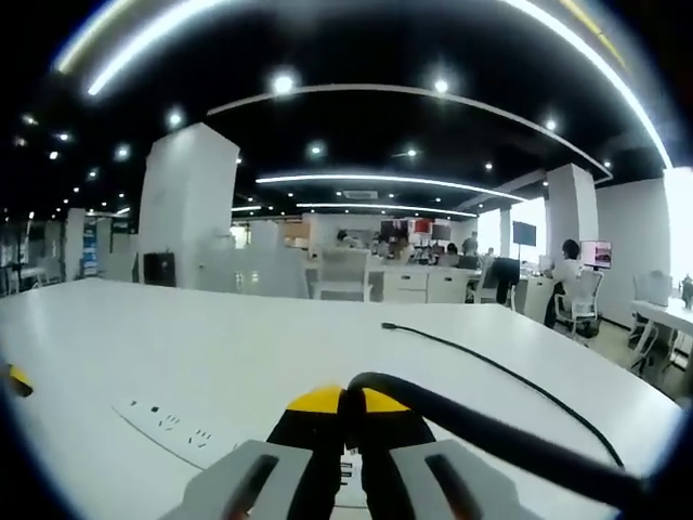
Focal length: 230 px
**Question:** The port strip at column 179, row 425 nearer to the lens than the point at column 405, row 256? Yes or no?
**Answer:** yes

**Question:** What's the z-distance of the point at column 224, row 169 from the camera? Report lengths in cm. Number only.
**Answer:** 267.2

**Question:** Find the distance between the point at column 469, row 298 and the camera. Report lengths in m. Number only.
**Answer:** 2.001

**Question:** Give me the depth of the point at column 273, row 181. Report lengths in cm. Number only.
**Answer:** 474.9

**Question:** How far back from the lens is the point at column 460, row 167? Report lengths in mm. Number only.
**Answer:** 4067

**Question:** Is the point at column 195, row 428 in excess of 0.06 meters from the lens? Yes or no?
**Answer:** yes

